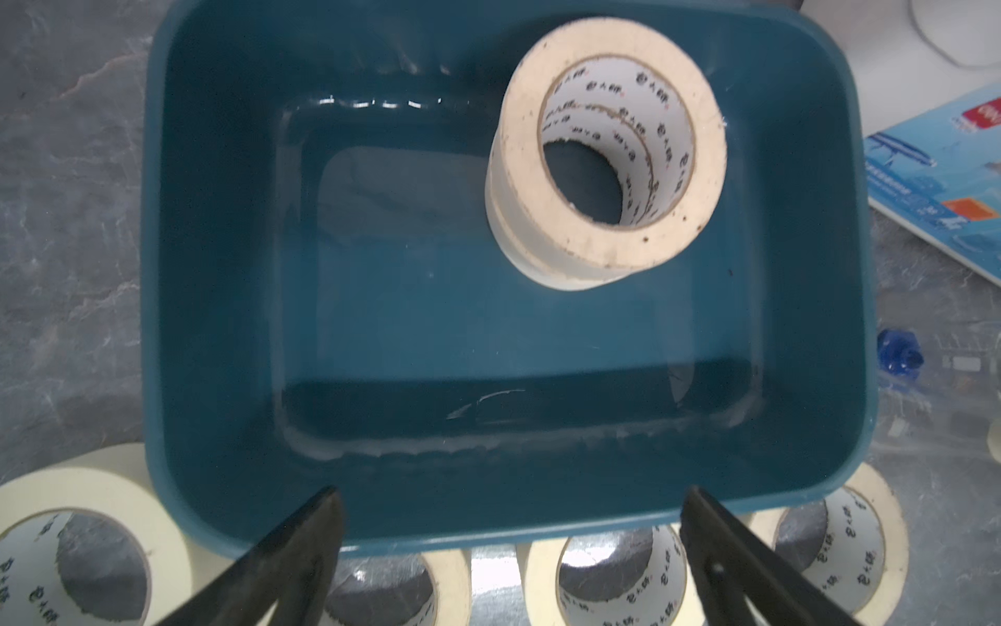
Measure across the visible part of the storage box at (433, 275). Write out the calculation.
True span ~ 35.2 cm
Opposite edges: (141, 280), (871, 269)
Span in pixels = sqrt((871 - 141)**2 + (280 - 269)**2) = 730 px
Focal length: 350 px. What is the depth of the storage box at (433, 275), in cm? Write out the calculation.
Depth = focal length * true span / span in pixels = 350 * 35.2 / 730 = 16.9 cm
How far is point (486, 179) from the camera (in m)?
0.21
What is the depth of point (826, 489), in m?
0.18
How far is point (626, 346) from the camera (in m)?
0.24
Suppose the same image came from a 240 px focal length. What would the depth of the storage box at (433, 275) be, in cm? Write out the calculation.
Depth = focal length * true span / span in pixels = 240 * 35.2 / 730 = 11.6 cm
